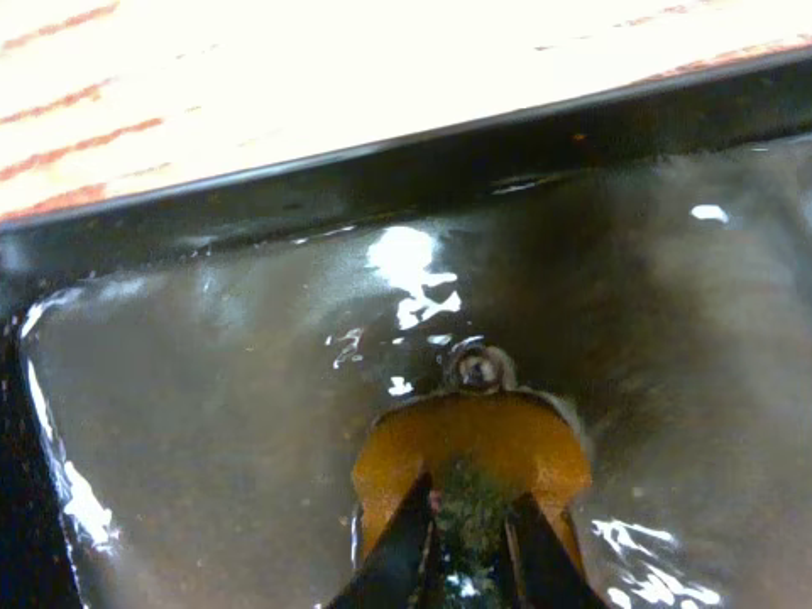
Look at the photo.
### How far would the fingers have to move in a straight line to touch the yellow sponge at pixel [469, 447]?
Measured at the fingertips, my distance to the yellow sponge at pixel [469, 447] is 14 millimeters.

